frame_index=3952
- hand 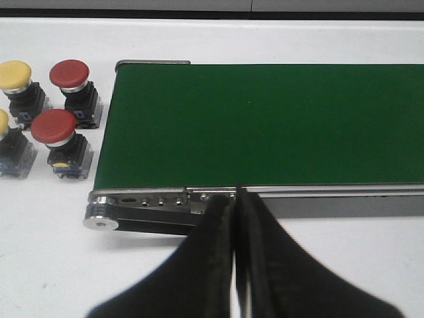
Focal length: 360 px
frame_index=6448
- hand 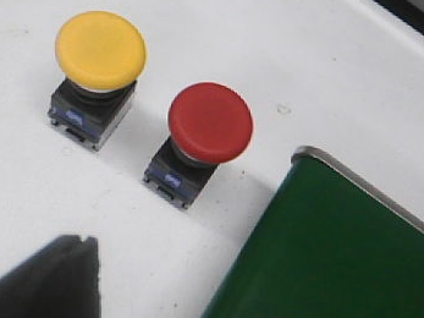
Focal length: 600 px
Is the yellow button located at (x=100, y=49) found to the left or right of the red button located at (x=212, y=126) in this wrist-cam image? left
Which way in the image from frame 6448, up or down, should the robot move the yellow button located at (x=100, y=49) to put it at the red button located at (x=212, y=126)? down
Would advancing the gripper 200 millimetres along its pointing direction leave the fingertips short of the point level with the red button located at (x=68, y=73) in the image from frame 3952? yes
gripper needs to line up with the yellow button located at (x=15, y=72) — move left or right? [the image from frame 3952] left
